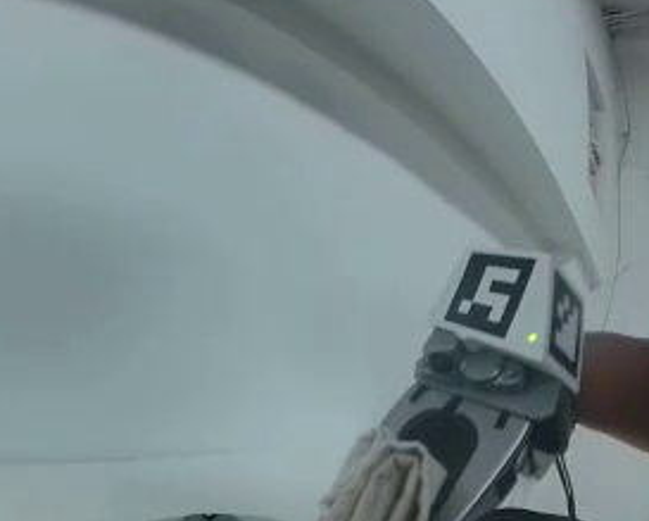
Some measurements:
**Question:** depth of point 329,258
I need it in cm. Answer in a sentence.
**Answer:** Seen from the camera, point 329,258 lies at a depth of 58 cm.

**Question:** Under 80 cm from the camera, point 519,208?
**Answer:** nope

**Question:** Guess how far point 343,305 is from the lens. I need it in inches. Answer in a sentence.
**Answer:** From where the picture was taken, point 343,305 is about 24 in away.

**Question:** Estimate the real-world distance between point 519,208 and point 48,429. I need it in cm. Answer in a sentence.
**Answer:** The 3D distance between point 519,208 and point 48,429 comes to 126 cm.

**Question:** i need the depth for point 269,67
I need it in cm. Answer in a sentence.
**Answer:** Measured from the camera, point 269,67 is 48 cm away.

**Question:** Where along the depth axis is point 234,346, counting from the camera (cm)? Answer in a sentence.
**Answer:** Point 234,346 has a depth from the camera of 48 cm.

